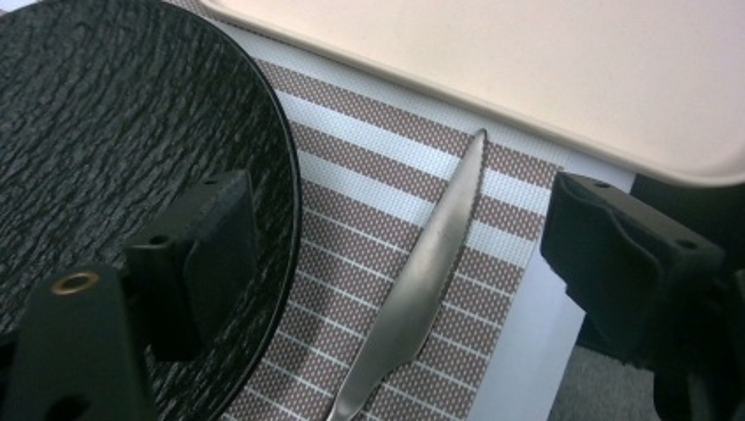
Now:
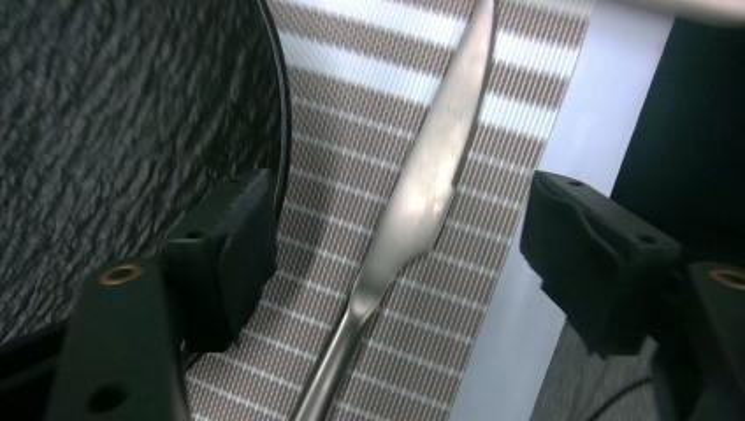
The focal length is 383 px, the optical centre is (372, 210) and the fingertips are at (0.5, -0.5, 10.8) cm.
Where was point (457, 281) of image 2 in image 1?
[437, 391]
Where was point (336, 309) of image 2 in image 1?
[322, 407]
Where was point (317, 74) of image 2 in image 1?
[327, 189]
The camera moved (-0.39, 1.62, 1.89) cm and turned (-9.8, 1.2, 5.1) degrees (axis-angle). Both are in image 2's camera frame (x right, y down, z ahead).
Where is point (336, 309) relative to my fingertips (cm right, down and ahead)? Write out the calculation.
In image 1: (322, 407)
Lens distortion: small
Corrected for the turn = (322, 407) rotated by (9.8, -1.2, -5.1) degrees = (331, 334)
Shift in y = 334 - 309 = 25 px
Pixels from centre = 334 - 210 = 124 px
Depth = (focal length * move down - pixels from centre * move ahead) / shift = (383 * 1.62 - 124 * 1.89) / 25 = (620.46 - 234.36) / 25 = 386.1 / 25 = 15.4 cm
Right of the camera = (x - centre x) * depth / focal length = (336 - 372) * 15.4 / 383 = -1.4 cm
Down from the camera = (y - centre y) * depth / focal length = (309 - 210) * 15.4 / 383 = 4.0 cm
Offset = (right, down, depth) - fingertips = (-1.4, 4.0, 15.4) - (0.5, -0.5, 10.8) = (-1.9, 4.5, 4.6) cm
Would closing now pinch that exact spot? no
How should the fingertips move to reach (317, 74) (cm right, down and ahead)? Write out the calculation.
In image 1: (327, 189)
Lens distortion: small
Corrected for the turn = (327, 189) rotated by (9.8, -1.2, -5.1) degrees = (313, 127)
Shift in y = 127 - 74 = 53 px
Pixels from centre = 127 - 210 = -83 px
Depth = (focal length * move down - pixels from centre * move ahead) / shift = (383 * 1.62 - (-83) * 1.89) / 53 = (620.46 - (-156.87)) / 53 = 777.33 / 53 = 14.7 cm
Right of the camera = (x - centre x) * depth / focal length = (317 - 372) * 14.7 / 383 = -2.1 cm
Down from the camera = (y - centre y) * depth / focal length = (74 - 210) * 14.7 / 383 = -5.2 cm
Offset = (right, down, depth) - fingertips = (-2.1, -5.2, 14.7) - (0.5, -0.5, 10.8) = (-2.6, -4.7, 3.9) cm
Would closing now pinch that exact spot? no
